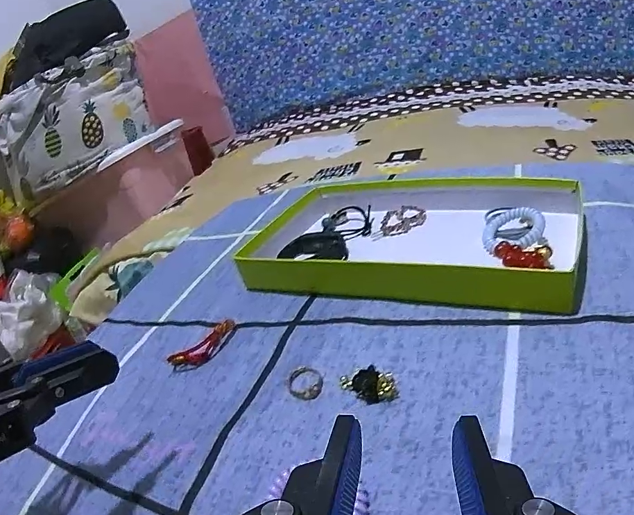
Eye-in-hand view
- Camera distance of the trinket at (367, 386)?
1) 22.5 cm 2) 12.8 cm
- 1)
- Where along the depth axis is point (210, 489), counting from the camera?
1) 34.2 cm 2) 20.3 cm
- 2)
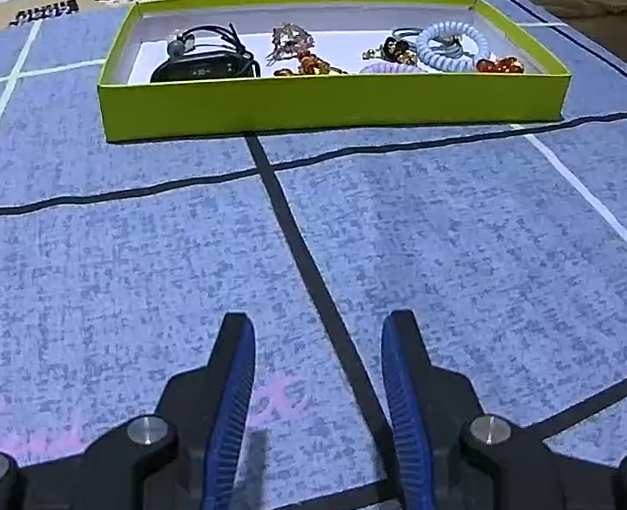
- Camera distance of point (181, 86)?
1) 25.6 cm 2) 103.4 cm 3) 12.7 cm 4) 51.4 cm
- 1)
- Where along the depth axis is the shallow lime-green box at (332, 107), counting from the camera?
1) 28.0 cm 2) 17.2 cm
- 1)
